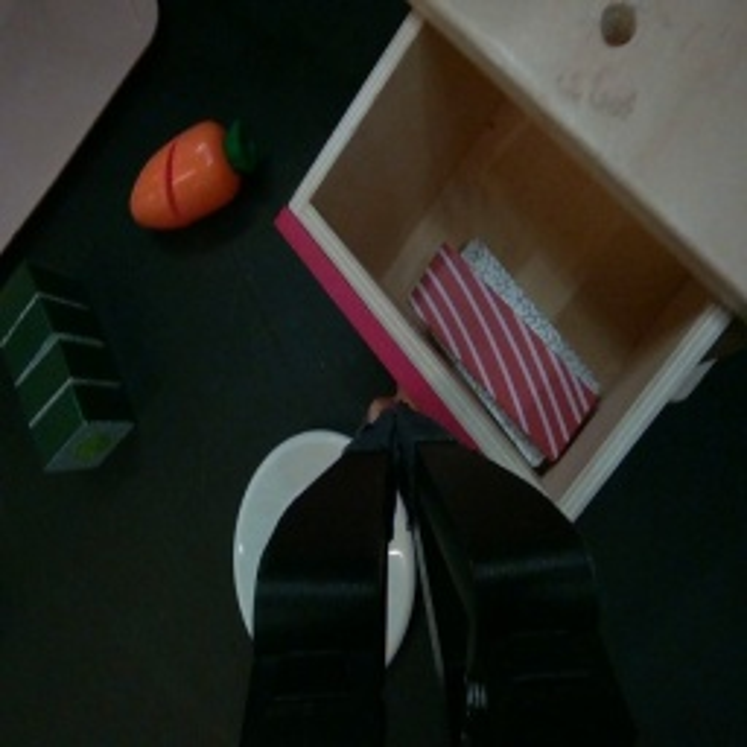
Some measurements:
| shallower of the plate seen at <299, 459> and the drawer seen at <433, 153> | drawer |
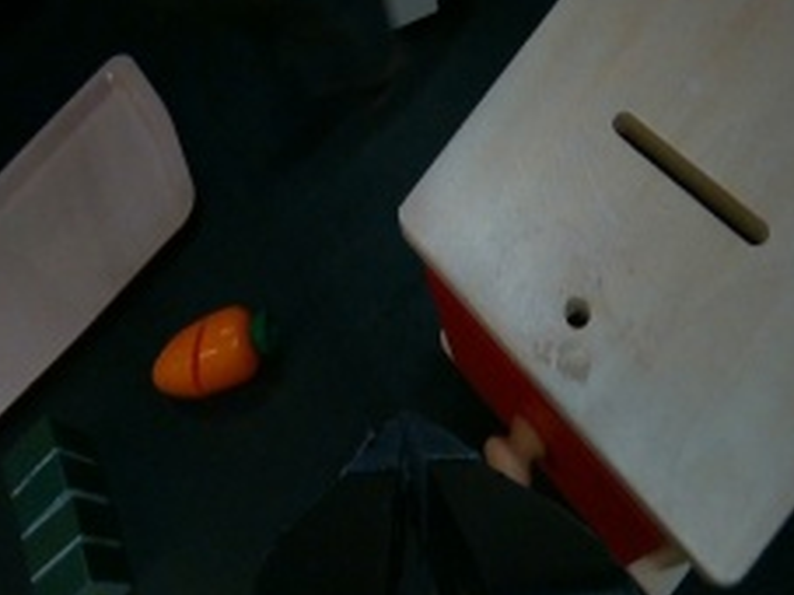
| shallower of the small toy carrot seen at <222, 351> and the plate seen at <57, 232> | small toy carrot |
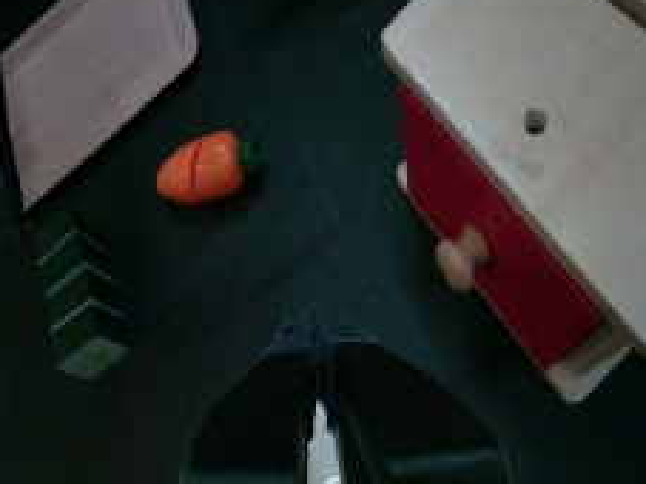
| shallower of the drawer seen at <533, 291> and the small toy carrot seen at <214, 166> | drawer |
